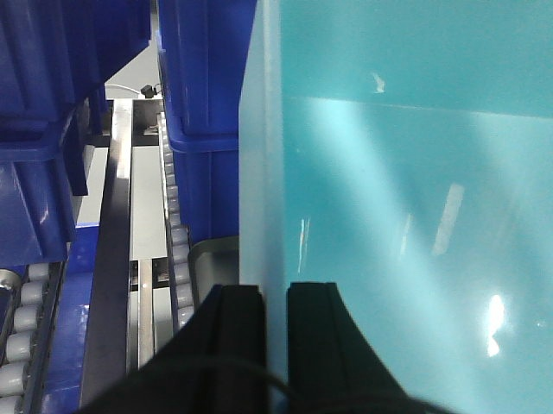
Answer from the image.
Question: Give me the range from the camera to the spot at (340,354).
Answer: The spot at (340,354) lies at roughly 8.3 centimeters from the camera.

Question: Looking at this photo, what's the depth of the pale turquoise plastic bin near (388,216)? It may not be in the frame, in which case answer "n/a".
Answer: From where the picture was taken, the pale turquoise plastic bin near (388,216) is about 22.2 centimeters away.

